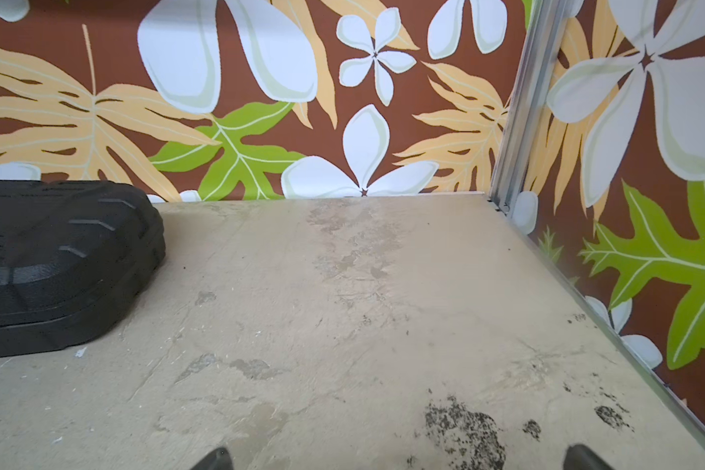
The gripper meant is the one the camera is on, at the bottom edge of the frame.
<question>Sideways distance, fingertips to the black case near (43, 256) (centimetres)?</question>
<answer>23.0 to the left</answer>
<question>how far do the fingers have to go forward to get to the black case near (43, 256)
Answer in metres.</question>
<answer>0.133</answer>
